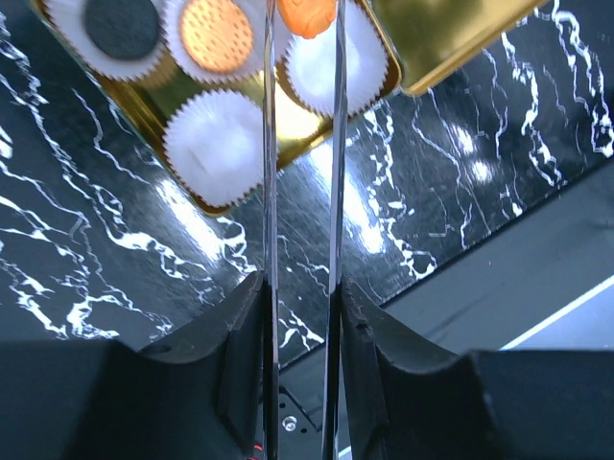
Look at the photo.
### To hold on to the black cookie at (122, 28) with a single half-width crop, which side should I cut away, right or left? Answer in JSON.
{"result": "right"}

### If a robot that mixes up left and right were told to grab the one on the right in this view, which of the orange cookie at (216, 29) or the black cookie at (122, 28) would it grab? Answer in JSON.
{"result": "the black cookie"}

